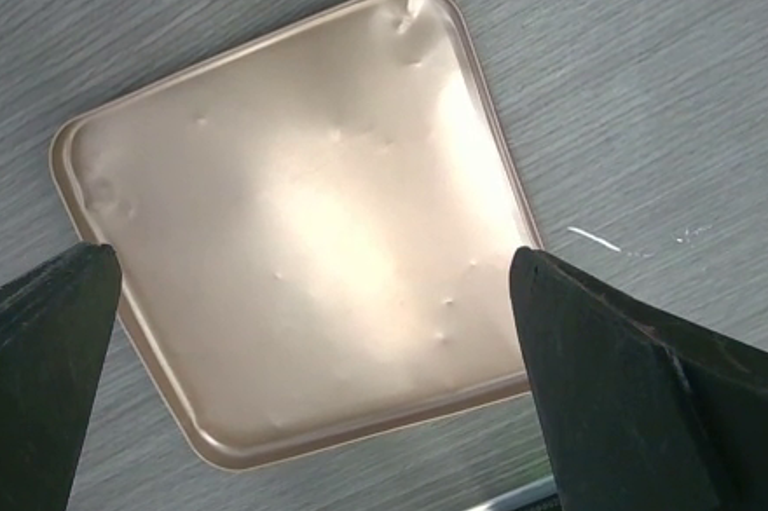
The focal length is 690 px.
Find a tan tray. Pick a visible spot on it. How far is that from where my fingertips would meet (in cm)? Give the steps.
Where the fingertips would meet: at (312, 258), depth ≈ 14.9 cm
Tan tray: at (304, 197), depth ≈ 29.7 cm
Ahead = object depth − fingertip depth = 29.7 − 14.9 = 14.8 cm
Right of the fingertips ≈ -0.7 cm
Down from the fingertips ≈ -0.8 cm
Straight-line distance = √(ahead² + right² + down²) = √(14.8² + (-0.7)² + (-0.8)²) = 14.8 cm
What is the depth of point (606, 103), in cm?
27.2
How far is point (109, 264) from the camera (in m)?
0.14
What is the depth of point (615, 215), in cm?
28.5
